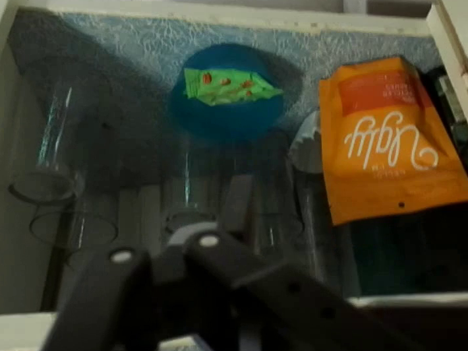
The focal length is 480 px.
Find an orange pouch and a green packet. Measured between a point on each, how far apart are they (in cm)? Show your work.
Orange pouch: at (395, 174), depth ≈ 47.4 cm
Green packet: at (217, 86), depth ≈ 47.2 cm
Offset in the image plane ≈ 19.5 cm
Depth offset = 47.4 − 47.2 = 0.2 cm
Straight-line distance = √(offset in the image plane² + depth offset²) = √(19.5² + 0.2²) = 19.5 cm
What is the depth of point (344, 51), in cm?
52.7
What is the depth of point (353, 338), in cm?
7.6
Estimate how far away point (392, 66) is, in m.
0.54
